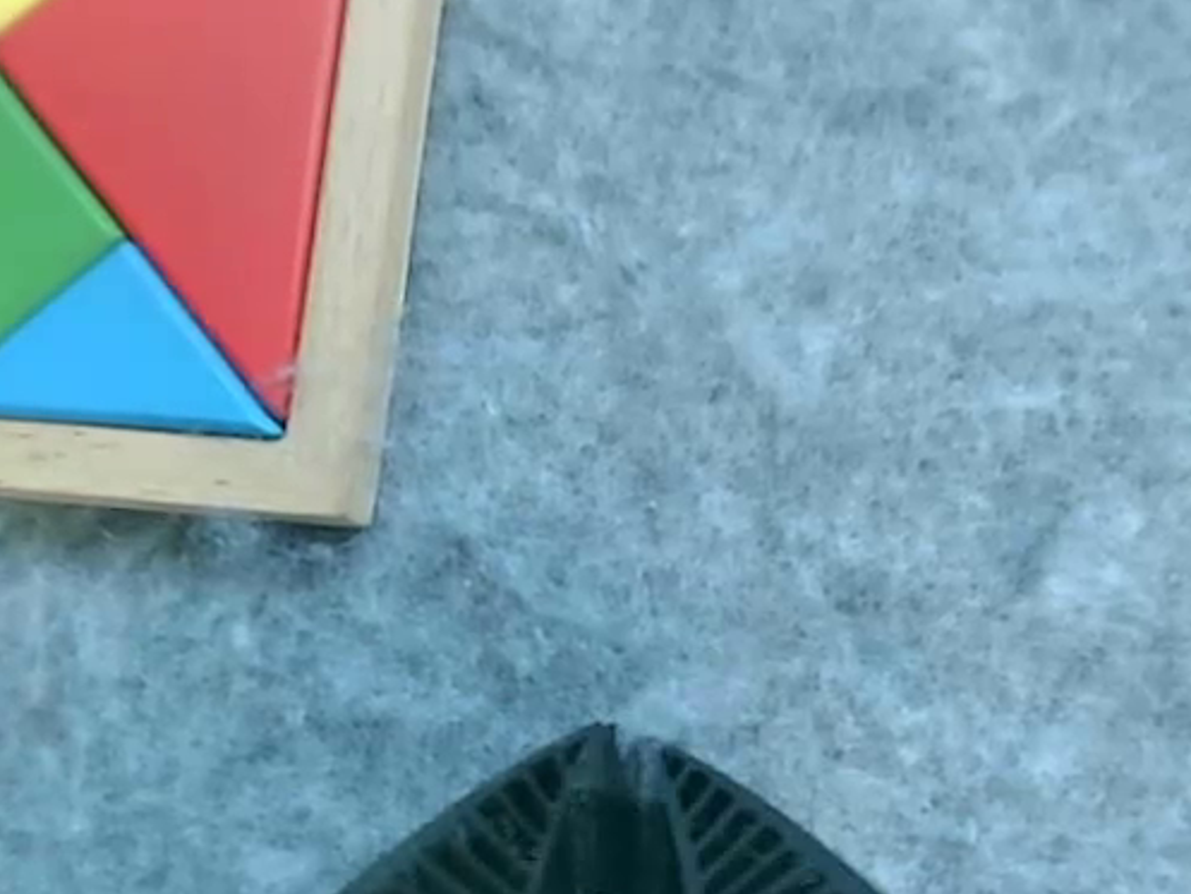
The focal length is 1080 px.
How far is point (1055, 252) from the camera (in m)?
0.14
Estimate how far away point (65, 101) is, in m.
0.14
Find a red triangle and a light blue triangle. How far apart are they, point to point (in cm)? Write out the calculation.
Red triangle: pixel (183, 92), depth ≈ 14.2 cm
Light blue triangle: pixel (116, 351), depth ≈ 13.7 cm
Offset in the image plane ≈ 3.5 cm
Depth offset = 14.2 − 13.7 = 0.5 cm
Total distance = √(offset in the image plane² + depth offset²) = √(3.5² + 0.5²) = 3.5 cm
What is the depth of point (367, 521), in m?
0.14
